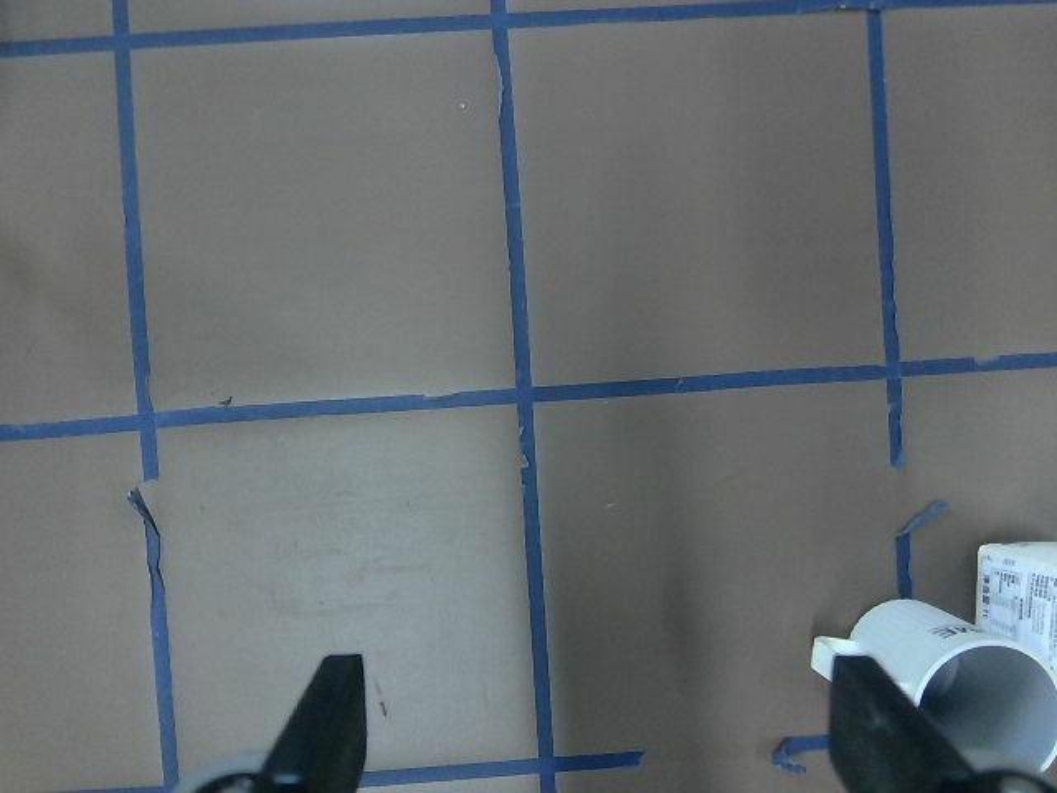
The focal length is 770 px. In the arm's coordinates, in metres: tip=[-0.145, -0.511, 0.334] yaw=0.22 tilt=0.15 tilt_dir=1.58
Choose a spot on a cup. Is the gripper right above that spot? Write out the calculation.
Cup: pixel (985, 689)
Going straight down, the gripper lands at: (541, 508)
Offset right in the image ≈ 0.264 m
Offset up in the image ≈ -0.113 m
Image right, in the arm's axes = (cos(yaw), sin(yaw)) = (cos(0.22), sin(0.22)) = (0.976, 0.218)
Image up, in the arm's axes = (-sin(yaw), cos(yaw)) = (-0.218, 0.976)
Move = offset right × image right + offset up × image up = 0.264 × (0.976, 0.218) + (-0.113) × (-0.218, 0.976) = (0.282, -0.053) m
New position = tip + move = (-0.145, -0.511) + (0.282, -0.053) = (0.137, -0.564) m
Distance to move = √(0.282² + (-0.053)²) = 0.287 m
Lined up (within 0.02 m)? 0.287 ≥ 0.02, so no
